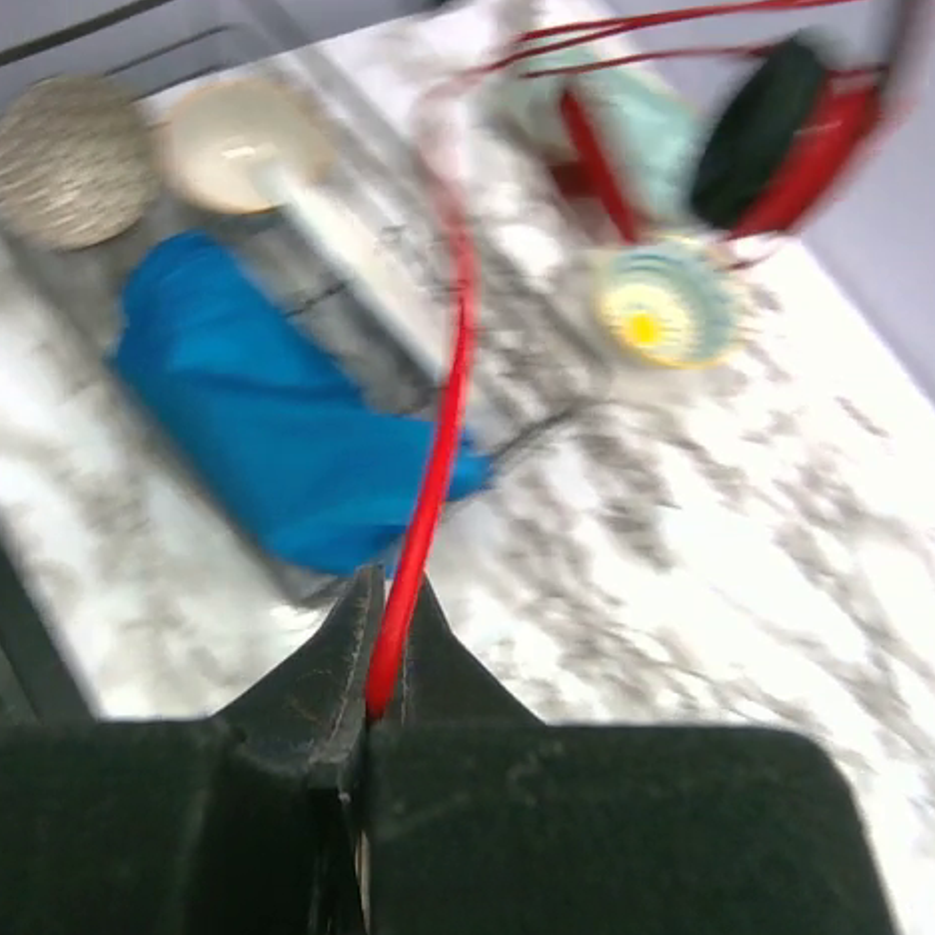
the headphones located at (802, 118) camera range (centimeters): 32
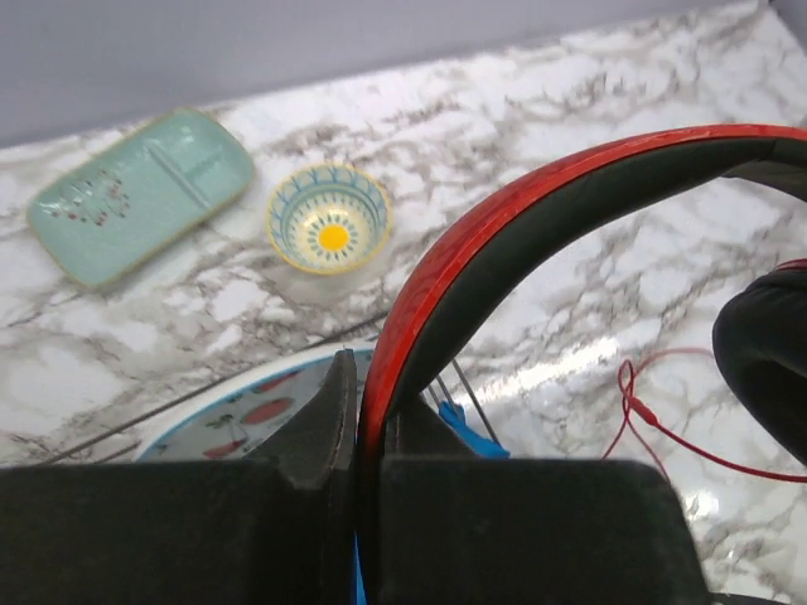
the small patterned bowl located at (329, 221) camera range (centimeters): 54
